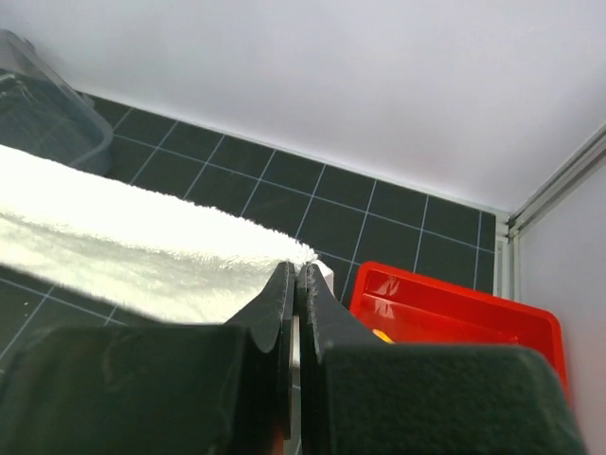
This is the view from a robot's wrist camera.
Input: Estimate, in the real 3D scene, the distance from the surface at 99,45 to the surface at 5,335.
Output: 52.2cm
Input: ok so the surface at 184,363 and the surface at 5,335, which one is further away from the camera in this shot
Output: The surface at 5,335
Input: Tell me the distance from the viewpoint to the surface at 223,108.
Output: 72.0cm
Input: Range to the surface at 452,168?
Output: 68.0cm
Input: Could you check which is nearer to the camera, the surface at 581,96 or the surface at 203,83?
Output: The surface at 581,96
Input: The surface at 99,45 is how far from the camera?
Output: 68.6cm
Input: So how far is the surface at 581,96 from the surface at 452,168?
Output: 21.7cm
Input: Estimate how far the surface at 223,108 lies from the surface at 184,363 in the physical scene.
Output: 74.4cm
